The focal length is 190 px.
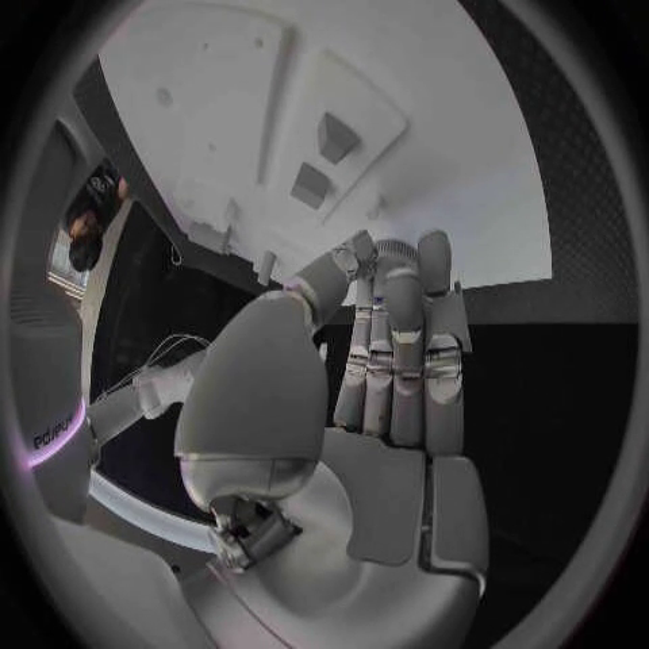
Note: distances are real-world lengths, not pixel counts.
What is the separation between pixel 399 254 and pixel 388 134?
0.100m

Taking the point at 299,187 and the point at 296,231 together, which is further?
the point at 296,231

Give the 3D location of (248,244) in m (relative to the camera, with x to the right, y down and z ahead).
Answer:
(-0.127, -0.106, 0.269)

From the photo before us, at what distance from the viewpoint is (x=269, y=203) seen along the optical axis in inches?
6.55

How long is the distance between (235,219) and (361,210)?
0.548ft

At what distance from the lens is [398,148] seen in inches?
3.33

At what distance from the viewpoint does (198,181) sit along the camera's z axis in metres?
0.143

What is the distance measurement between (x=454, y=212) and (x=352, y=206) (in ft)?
0.274

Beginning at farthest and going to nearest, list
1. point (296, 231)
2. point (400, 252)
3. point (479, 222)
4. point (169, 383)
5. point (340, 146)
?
point (169, 383), point (296, 231), point (400, 252), point (479, 222), point (340, 146)

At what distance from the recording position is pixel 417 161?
8.7 centimetres

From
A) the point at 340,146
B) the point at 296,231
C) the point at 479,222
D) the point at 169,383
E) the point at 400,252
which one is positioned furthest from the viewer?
the point at 169,383

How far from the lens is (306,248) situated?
0.742 ft

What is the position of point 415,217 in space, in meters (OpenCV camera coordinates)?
(0.071, -0.070, 0.127)

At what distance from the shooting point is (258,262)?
0.305m

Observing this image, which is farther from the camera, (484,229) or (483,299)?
(483,299)

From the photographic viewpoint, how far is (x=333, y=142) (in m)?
0.072

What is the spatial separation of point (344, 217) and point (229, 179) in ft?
0.378

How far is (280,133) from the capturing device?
3.78 inches

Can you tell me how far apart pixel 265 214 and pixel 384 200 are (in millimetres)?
130

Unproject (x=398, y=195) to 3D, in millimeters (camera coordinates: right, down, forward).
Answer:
(52, -77, 116)

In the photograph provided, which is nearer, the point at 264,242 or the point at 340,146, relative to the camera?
the point at 340,146

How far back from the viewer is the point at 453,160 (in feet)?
0.246

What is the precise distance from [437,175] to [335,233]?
0.376 feet
